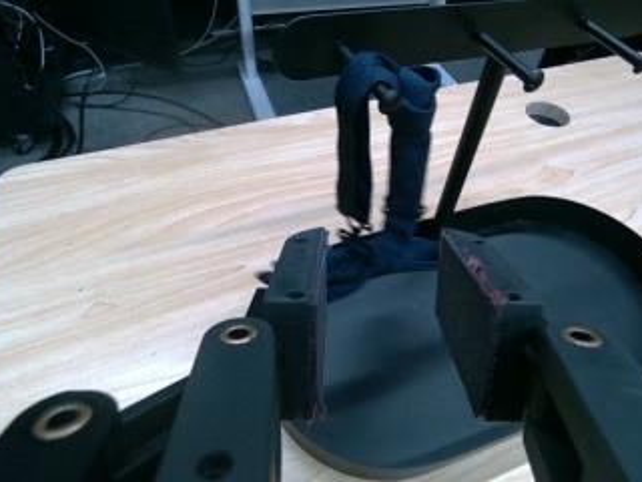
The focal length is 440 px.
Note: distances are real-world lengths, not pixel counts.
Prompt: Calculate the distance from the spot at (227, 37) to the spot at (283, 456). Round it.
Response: around 2.0 m

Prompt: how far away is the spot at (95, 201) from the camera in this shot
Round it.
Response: around 0.4 m

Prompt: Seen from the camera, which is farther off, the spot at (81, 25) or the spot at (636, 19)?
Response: the spot at (81, 25)

